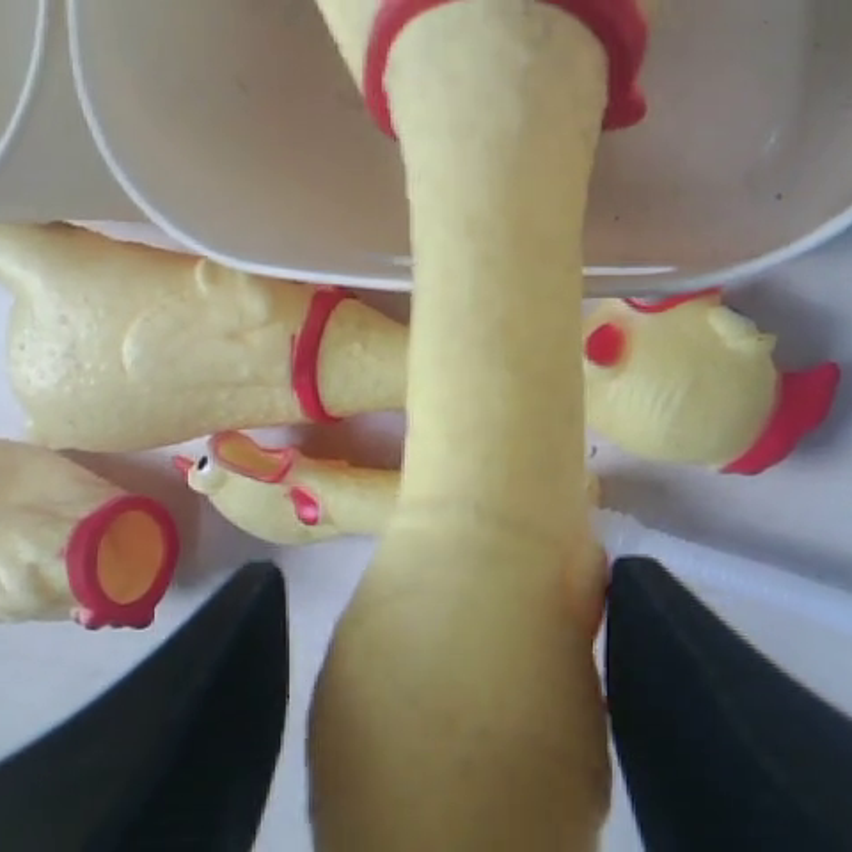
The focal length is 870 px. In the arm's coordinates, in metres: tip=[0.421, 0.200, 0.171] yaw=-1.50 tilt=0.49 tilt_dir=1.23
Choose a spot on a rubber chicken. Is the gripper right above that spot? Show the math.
Rubber chicken: pixel (687, 389)
Where the gripper would land: (441, 620)
Offset right in the image ≈ 0.006 m
Offset up in the image ≈ 0.011 m
Image right, in the arm's axes = (cos(yaw), sin(yaw)) = (cos(-1.50), sin(-1.50)) = (0.071, -0.997)
Image up, in the arm's axes = (-sin(yaw), cos(yaw)) = (0.997, 0.071)
Move = offset right * image right + offset up * image up = 0.006 * (0.071, -0.997) + 0.011 * (0.997, 0.071) = (0.011, -0.005) m
Target = tip + move = (0.421, 0.200) + (0.011, -0.005) = (0.432, 0.195) m
Distance to move = sqrt(0.011^2 + (-0.005)^2) = 0.012 m
Lined up (within 0.02 m)? 0.012 < 0.02, so yes
